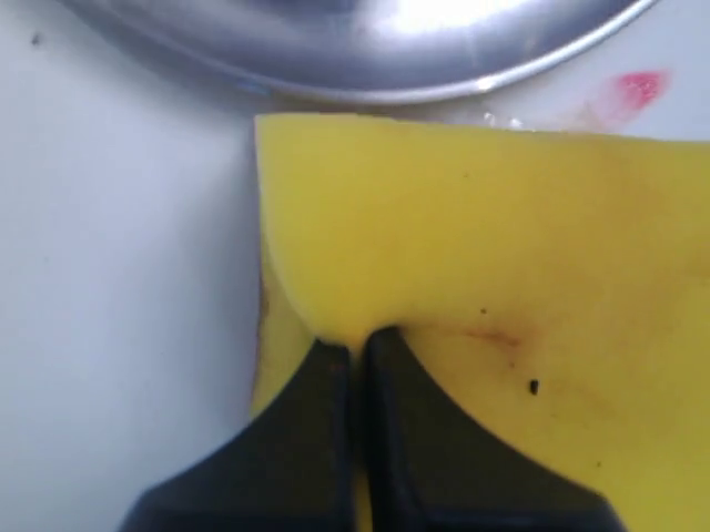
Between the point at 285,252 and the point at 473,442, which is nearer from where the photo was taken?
the point at 473,442

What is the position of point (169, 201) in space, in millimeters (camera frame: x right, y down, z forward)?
(-54, -12, 160)

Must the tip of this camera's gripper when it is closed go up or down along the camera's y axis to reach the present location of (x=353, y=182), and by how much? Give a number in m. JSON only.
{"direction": "up", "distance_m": 0.046}

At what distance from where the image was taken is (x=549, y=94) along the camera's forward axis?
16.8 centimetres

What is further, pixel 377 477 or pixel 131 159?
pixel 131 159

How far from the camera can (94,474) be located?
0.542 feet

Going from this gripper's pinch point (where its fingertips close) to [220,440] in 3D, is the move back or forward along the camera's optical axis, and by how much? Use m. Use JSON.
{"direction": "forward", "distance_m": 0.049}

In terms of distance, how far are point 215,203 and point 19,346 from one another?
0.070 m

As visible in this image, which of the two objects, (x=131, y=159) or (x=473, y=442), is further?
(x=131, y=159)

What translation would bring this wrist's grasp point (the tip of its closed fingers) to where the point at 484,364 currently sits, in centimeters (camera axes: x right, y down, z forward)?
(2.9, -0.3, 1.0)

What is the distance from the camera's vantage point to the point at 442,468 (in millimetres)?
64

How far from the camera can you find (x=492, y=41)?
15.9cm

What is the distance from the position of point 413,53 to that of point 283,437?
0.119 m

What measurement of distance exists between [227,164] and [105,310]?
56 mm

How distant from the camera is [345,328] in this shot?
0.378ft

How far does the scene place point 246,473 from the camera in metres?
0.061

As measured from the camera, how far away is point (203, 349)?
165mm

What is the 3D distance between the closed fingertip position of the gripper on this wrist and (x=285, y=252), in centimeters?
3.4

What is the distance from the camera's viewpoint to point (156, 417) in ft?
0.543

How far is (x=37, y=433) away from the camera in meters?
0.163

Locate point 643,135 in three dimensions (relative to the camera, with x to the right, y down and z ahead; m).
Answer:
(0.091, -0.033, 0.172)

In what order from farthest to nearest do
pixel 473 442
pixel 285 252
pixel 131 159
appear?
pixel 131 159
pixel 285 252
pixel 473 442

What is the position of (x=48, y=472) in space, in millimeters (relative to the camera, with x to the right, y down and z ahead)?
(-91, 69, 164)

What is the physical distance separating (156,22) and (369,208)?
0.082m

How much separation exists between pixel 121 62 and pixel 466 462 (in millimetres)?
141

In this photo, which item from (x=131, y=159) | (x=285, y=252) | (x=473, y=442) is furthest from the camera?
(x=131, y=159)

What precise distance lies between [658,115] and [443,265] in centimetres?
9.7
